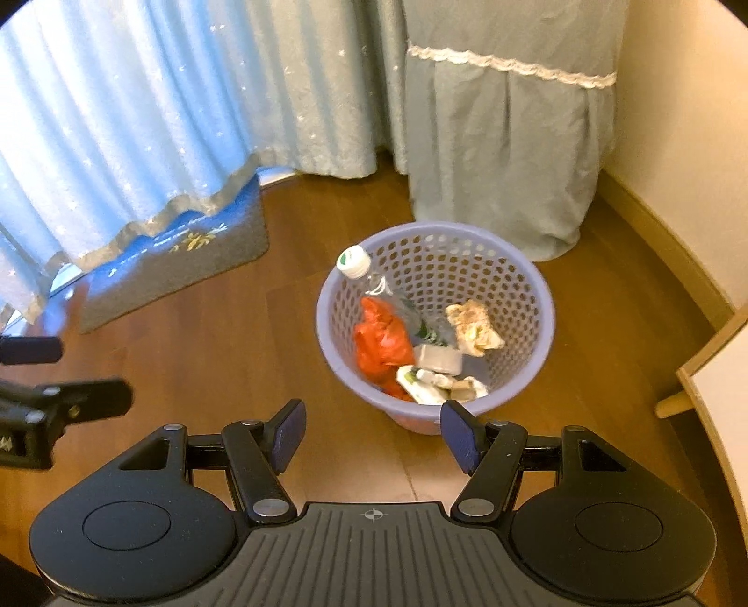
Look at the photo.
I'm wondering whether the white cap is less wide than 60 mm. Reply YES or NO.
YES.
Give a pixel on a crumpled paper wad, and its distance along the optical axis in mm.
473,325, 413 mm
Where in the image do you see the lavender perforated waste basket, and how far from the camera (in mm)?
514,299, 378 mm
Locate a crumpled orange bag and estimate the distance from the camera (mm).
381,338, 375 mm
